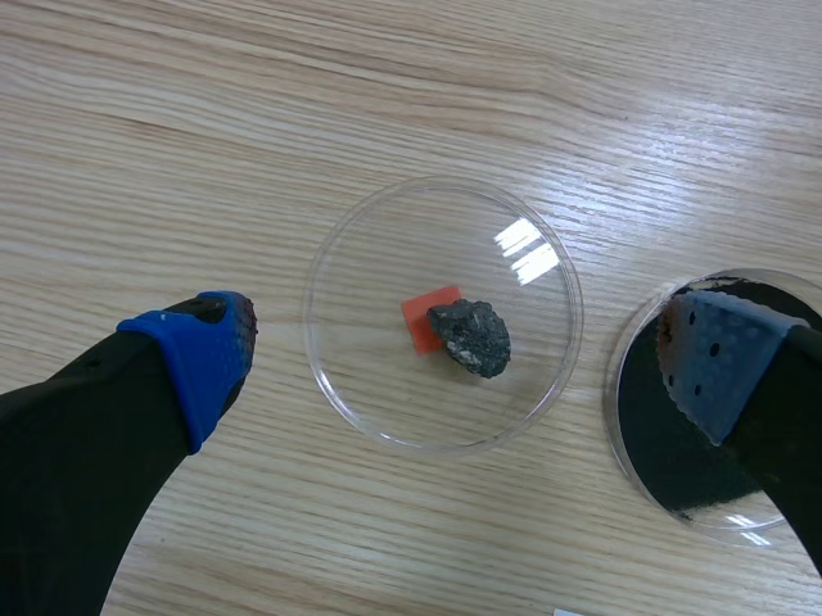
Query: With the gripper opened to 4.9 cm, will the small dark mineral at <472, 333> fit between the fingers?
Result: Yes.
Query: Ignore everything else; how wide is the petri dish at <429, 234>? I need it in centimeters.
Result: 10
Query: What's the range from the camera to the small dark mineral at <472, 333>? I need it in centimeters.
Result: 16
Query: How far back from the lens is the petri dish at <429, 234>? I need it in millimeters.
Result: 183
